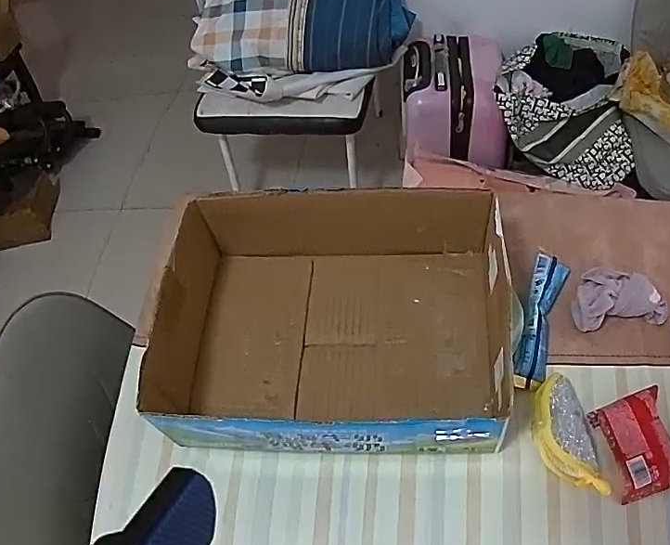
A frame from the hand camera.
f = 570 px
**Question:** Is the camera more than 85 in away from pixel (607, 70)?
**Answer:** no

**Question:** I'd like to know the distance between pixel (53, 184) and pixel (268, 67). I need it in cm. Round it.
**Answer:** 103

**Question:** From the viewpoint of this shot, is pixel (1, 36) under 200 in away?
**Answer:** yes

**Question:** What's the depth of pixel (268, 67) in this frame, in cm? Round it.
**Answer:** 120

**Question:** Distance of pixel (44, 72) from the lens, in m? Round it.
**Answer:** 2.26

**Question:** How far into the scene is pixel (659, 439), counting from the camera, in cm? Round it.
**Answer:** 50

